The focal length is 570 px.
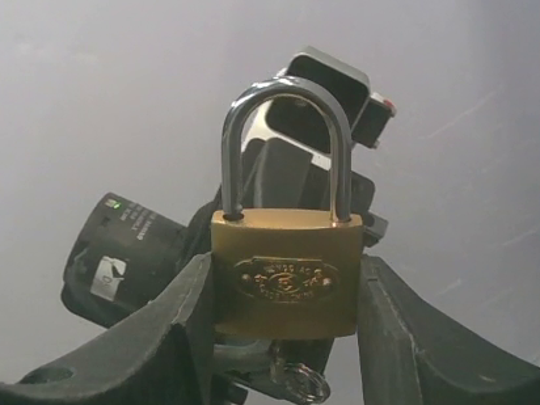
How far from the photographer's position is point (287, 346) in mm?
149

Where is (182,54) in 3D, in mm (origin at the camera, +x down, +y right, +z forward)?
(-170, -99, 655)

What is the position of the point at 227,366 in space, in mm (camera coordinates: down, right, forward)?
(51, -13, 179)

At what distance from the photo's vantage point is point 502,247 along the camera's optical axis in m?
0.75

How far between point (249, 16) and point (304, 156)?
0.44m

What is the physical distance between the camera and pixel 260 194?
9.05 inches

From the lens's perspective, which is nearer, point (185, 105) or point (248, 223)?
point (248, 223)

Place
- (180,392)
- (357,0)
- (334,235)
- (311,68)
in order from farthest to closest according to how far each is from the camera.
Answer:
(357,0)
(311,68)
(334,235)
(180,392)

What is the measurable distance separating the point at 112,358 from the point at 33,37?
64.2cm

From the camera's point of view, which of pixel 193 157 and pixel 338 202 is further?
pixel 193 157

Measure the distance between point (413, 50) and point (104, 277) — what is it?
49.9cm

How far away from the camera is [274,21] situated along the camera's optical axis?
649mm

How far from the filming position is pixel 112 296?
0.30m

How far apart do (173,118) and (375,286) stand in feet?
1.93

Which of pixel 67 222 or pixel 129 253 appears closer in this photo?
pixel 129 253

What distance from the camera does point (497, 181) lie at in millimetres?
721

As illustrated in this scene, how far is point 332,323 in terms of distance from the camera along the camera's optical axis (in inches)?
5.42

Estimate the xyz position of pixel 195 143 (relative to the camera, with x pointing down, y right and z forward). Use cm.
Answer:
(-7.1, -8.8, 68.5)

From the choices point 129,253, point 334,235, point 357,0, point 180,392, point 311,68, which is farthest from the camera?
point 357,0

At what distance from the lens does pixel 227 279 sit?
13.7 centimetres

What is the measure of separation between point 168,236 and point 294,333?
181mm

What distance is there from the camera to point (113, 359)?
0.267 feet

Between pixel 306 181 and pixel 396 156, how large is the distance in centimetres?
48.4
